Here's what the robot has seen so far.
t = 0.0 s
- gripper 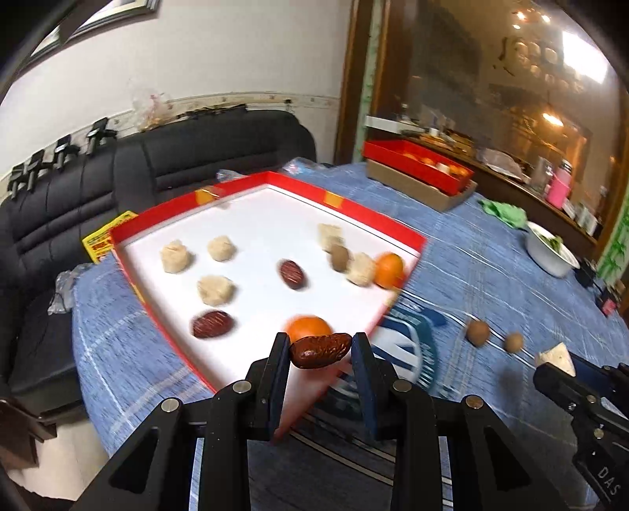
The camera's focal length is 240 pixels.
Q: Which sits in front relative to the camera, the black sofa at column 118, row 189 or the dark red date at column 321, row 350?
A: dark red date
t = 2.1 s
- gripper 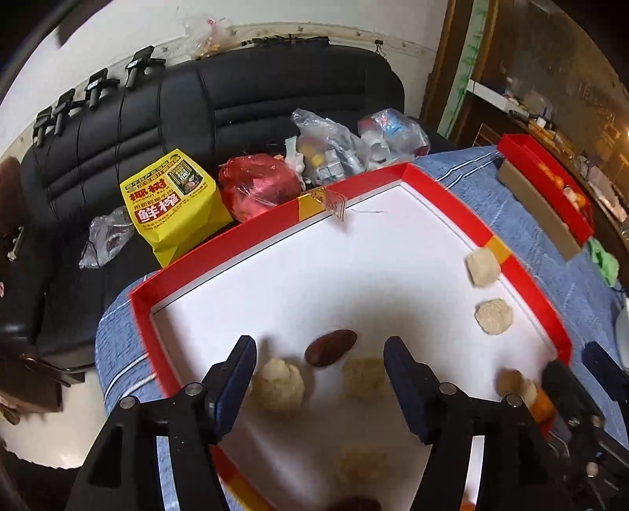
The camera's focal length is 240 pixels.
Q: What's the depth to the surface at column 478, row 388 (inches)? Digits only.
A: 5.1
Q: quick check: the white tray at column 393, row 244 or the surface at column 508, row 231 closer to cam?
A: white tray at column 393, row 244
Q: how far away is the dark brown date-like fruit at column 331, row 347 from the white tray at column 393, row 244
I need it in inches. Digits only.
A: 4.0
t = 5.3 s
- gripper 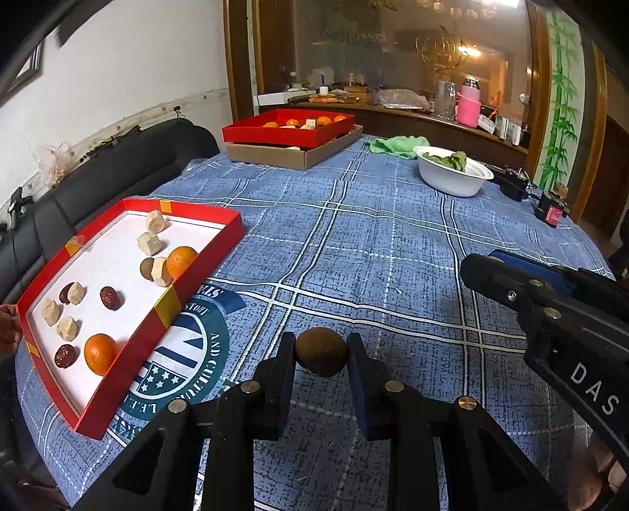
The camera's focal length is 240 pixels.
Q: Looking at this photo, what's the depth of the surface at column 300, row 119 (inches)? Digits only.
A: 22.1
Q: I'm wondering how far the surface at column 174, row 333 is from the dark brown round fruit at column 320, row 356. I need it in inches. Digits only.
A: 5.1
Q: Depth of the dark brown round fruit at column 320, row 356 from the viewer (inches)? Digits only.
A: 4.1
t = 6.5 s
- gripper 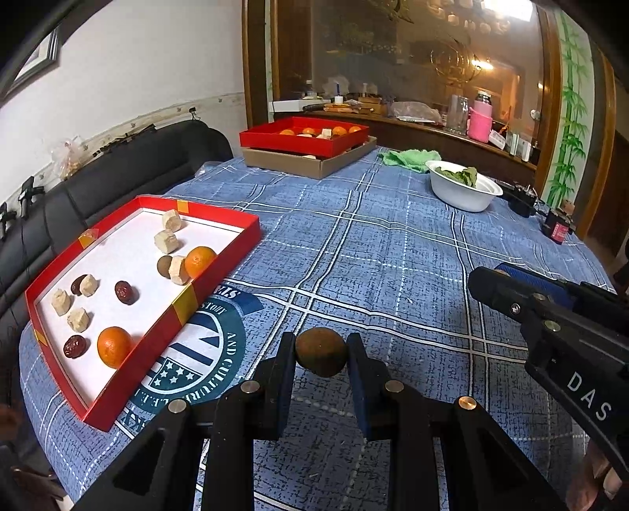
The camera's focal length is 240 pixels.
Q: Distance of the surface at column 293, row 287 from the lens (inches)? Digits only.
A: 8.2
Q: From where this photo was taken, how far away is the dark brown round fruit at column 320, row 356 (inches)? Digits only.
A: 4.1
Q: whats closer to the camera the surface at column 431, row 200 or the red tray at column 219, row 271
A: red tray at column 219, row 271
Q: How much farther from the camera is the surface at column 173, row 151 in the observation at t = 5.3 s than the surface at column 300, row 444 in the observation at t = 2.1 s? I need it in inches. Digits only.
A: 33.0
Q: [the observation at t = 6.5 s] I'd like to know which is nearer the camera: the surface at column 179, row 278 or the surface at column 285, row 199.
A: surface at column 179, row 278
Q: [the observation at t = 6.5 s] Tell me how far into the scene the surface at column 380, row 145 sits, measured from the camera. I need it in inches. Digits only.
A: 30.2
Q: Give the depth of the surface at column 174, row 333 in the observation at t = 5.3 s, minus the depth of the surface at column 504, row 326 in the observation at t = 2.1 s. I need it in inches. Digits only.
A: 1.3
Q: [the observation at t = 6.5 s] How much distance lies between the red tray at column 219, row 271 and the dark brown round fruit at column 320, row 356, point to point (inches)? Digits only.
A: 5.8
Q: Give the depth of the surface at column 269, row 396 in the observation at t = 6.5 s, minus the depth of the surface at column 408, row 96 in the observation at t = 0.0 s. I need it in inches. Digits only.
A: -36.4
